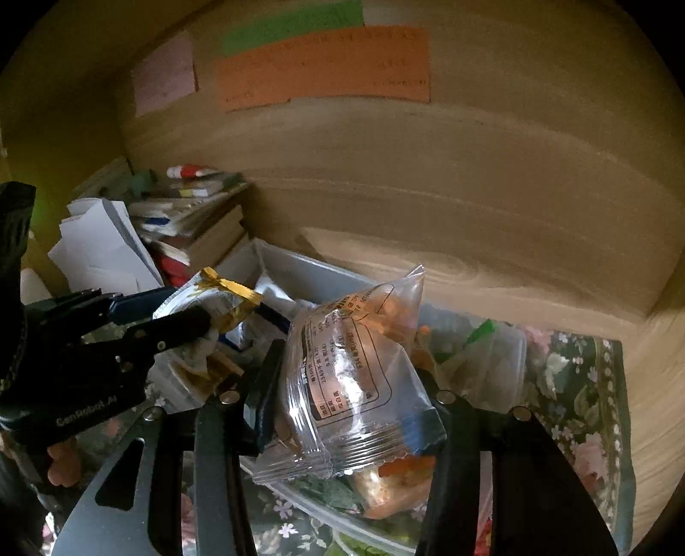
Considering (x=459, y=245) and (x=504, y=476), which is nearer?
(x=504, y=476)

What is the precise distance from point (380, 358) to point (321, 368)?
0.073 feet

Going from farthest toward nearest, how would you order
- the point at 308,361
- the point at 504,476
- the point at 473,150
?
1. the point at 473,150
2. the point at 308,361
3. the point at 504,476

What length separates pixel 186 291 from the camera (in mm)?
150

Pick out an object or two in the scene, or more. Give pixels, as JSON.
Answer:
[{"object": "slippery clear cracker packet", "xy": [351, 377]}]

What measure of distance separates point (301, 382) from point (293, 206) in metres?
0.22

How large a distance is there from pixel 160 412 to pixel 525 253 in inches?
10.80

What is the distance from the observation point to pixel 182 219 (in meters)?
0.20

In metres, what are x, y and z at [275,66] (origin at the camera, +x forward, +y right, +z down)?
(0.169, -0.052, -0.190)

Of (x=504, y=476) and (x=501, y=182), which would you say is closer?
(x=504, y=476)

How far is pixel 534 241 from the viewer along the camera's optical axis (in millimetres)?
185

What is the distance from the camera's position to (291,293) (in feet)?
0.91

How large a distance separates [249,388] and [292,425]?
0.02m

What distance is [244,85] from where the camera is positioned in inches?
7.45

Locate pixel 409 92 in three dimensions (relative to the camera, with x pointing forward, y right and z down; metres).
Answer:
(0.154, 0.054, -0.143)

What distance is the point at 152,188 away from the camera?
0.31 meters

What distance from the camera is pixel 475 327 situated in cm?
17.0

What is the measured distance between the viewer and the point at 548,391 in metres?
0.18
